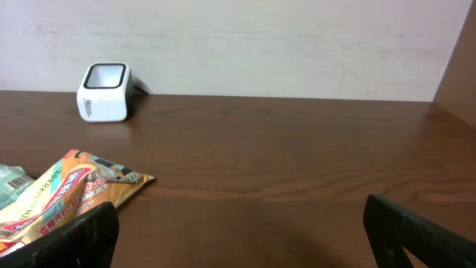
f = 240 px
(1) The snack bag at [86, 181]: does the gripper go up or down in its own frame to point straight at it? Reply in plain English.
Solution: In the gripper frame, pointing straight at the snack bag at [86, 181] requires the gripper to move down.
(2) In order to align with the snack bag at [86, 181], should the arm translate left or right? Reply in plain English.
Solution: The side of the gripper that the snack bag at [86, 181] is on is the left.
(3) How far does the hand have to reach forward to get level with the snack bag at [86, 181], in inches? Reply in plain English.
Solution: The approach-axis offset between the TCP and the snack bag at [86, 181] is 6 in.
